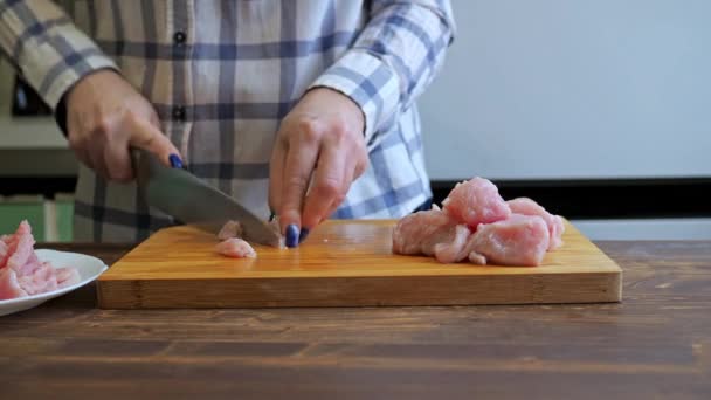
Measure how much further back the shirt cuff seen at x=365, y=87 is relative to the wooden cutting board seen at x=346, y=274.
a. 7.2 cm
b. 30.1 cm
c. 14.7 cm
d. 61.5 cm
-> c
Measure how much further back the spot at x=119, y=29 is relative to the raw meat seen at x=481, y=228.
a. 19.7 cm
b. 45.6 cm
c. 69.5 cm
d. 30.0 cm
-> a
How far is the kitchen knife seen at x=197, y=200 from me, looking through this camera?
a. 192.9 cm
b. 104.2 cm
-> b
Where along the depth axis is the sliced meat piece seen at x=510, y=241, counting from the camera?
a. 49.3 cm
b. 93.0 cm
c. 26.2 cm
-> b
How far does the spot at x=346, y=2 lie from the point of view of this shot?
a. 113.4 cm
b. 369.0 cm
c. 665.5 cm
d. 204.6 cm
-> a
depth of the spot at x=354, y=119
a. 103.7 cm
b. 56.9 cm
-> a
